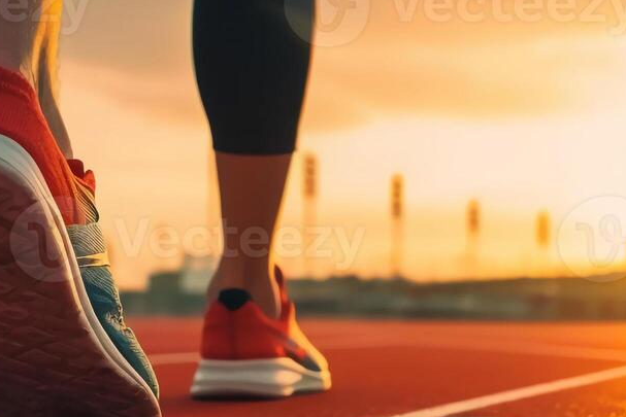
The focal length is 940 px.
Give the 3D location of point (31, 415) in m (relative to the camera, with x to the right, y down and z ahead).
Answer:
(-0.47, 0.35, 1.60)

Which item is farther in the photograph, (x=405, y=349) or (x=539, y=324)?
(x=539, y=324)

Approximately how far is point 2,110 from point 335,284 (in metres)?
41.0

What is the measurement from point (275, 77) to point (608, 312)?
85.6 feet

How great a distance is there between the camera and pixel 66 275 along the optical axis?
55.6 inches

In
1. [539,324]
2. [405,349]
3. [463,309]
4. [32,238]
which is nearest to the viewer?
[32,238]

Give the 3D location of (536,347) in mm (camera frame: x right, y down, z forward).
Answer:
(1446, 900, 5899)

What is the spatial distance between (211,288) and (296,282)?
1462 inches

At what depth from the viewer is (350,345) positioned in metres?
6.20

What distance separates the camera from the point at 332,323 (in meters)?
16.9

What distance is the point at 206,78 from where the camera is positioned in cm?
246

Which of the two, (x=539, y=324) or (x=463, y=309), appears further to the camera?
(x=463, y=309)

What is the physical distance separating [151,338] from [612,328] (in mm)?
7404

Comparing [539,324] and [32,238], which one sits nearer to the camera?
[32,238]

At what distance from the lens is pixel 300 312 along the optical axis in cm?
2644

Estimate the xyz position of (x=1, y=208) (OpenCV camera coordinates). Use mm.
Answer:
(-432, 3, 1358)

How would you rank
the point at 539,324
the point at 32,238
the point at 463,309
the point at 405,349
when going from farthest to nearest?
the point at 463,309
the point at 539,324
the point at 405,349
the point at 32,238

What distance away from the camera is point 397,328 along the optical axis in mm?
11207

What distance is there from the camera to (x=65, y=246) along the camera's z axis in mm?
1430

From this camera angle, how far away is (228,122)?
2.46m

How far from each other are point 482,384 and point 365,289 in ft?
143

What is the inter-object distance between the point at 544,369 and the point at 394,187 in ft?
159

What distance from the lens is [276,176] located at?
98.5 inches
